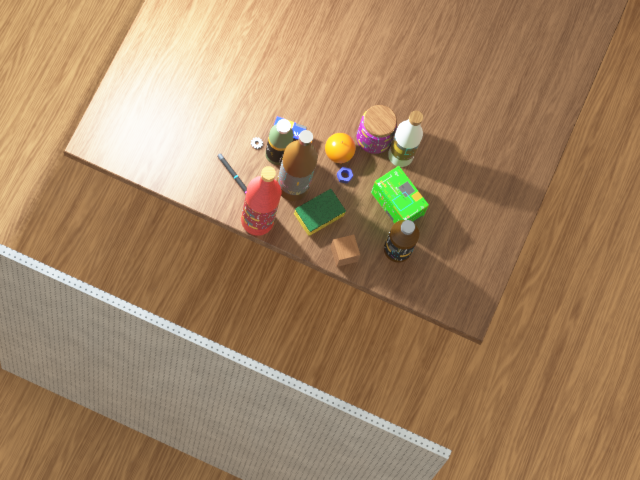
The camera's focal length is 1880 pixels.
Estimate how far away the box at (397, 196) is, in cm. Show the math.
Actual span ≈ 12.6 cm
Edges: (382, 176), (416, 220)
Apparent span = √((416 - 382)² + (220 - 176)²) = 56 px
Depth = focal length × actual span / apparent span = 1880 × 12.6 / 56 = 423.0 cm
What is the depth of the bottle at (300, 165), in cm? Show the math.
Actual span ≈ 7.3 cm
Edges: (282, 161), (314, 169)
Apparent span = √((314 - 282)² + (169 - 161)²) = 33 px
Depth = focal length × actual span / apparent span = 1880 × 7.3 / 33 = 415.9 cm
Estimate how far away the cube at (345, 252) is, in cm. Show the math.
Actual span ≈ 6.1 cm
Edges: (342, 237), (348, 263)
Apparent span = √((348 - 342)² + (263 - 237)²) = 27 px
Depth = focal length × actual span / apparent span = 1880 × 6.1 / 27 = 424.7 cm
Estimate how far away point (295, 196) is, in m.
4.315
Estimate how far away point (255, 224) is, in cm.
423.8
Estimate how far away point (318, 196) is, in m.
4.317
